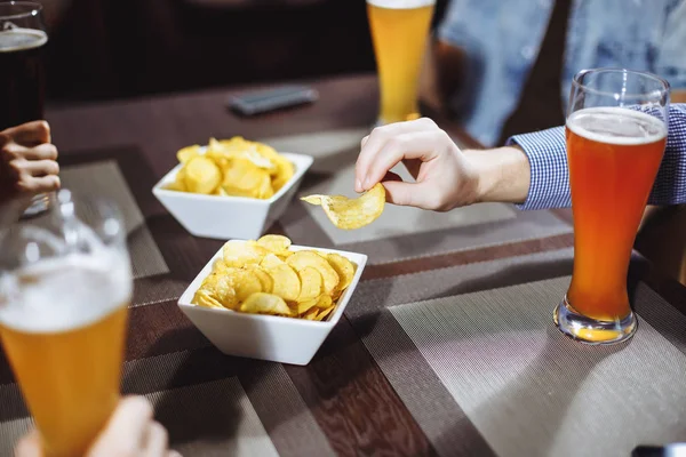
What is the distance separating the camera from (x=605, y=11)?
204 cm

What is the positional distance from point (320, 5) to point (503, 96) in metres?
1.78

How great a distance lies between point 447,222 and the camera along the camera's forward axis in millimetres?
1217

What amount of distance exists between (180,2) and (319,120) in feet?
7.56

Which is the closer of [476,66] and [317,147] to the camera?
[317,147]

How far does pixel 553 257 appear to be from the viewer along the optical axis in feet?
3.63

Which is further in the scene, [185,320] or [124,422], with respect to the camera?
[185,320]

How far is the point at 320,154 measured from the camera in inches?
57.4

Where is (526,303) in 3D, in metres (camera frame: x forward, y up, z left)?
(0.99, -0.10, -0.24)

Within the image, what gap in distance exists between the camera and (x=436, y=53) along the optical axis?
2049mm

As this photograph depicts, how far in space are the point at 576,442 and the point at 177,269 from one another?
596mm

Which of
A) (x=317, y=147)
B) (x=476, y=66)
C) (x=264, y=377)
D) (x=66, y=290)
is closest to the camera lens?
(x=66, y=290)

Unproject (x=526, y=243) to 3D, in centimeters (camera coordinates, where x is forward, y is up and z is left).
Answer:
(115, -2, -28)

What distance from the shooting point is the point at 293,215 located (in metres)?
1.24

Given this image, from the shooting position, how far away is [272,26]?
3832 millimetres

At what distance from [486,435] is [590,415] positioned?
0.12 metres

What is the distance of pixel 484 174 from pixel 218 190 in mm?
401

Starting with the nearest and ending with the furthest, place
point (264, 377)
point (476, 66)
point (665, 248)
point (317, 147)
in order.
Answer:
1. point (264, 377)
2. point (665, 248)
3. point (317, 147)
4. point (476, 66)

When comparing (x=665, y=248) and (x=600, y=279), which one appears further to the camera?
(x=665, y=248)

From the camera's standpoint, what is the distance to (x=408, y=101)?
1586 millimetres

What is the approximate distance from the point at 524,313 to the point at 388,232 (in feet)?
0.97

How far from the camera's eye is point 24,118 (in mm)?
1216

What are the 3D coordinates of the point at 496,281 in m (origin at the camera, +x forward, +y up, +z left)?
(1.04, -0.07, -0.21)
